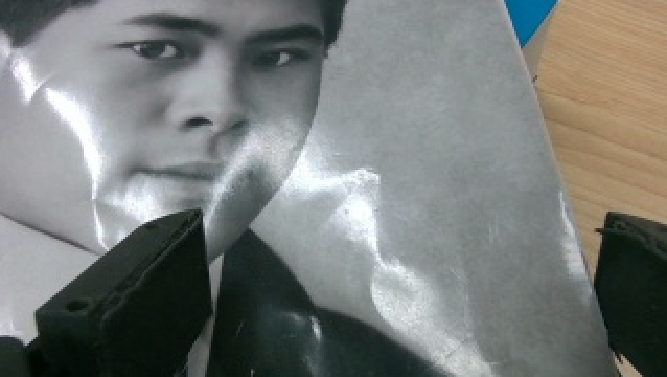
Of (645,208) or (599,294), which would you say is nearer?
(599,294)

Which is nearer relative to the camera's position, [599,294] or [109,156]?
[599,294]

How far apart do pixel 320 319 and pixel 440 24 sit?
9.0 centimetres

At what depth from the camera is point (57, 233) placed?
4.10 inches

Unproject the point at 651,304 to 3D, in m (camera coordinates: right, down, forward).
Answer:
(0.054, 0.020, 0.072)

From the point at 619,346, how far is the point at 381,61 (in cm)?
8.9

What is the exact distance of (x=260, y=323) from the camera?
0.09m

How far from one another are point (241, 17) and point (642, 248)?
0.394ft

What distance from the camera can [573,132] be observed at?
0.17 m

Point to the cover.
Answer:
[389, 162]

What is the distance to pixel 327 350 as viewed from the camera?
0.08 m

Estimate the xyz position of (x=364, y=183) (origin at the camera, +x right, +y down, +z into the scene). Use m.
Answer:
(0.007, -0.001, 0.096)

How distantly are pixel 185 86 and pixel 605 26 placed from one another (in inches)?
6.97

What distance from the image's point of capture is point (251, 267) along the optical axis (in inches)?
3.68

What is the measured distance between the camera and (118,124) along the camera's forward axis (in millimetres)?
111

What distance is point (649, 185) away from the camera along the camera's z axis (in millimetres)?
149

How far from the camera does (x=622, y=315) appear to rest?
0.08 m
